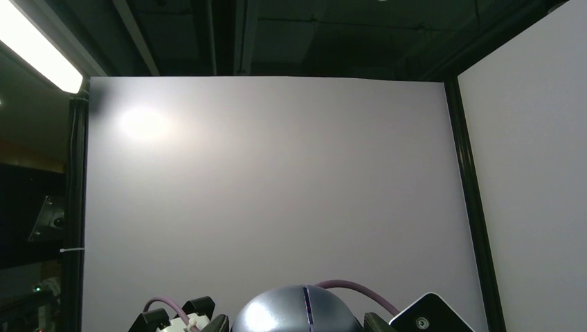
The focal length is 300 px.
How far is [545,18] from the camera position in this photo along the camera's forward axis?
0.63 metres

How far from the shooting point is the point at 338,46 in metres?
2.37

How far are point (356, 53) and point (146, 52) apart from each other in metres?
1.62

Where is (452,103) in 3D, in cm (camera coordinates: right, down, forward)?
(47.8, -18.8, 87.7)

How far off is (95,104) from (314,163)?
555 millimetres

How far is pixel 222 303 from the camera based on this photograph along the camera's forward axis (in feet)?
2.27

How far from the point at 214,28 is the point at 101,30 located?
692mm

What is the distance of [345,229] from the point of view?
77.8 cm

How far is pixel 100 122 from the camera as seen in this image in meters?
0.71

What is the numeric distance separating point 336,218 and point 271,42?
6.074ft

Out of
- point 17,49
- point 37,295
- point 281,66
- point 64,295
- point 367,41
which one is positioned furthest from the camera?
point 281,66

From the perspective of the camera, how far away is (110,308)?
64.4 cm

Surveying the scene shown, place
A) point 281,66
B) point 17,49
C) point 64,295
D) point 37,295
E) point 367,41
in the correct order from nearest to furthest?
point 17,49 < point 64,295 < point 37,295 < point 367,41 < point 281,66

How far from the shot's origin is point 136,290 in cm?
66.1

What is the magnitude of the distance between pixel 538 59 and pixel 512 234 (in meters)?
0.42

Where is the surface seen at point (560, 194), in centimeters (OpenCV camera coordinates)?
(57.1, 5.7, 62.7)

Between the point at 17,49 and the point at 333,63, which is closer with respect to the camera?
the point at 17,49

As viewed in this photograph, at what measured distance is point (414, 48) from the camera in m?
2.42

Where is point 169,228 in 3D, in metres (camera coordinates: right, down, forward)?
(-0.280, 0.144, 0.697)

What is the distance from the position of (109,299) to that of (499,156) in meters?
0.99

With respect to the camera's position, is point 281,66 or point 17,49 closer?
point 17,49

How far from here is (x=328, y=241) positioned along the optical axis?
764 mm

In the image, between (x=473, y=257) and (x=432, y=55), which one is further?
(x=432, y=55)
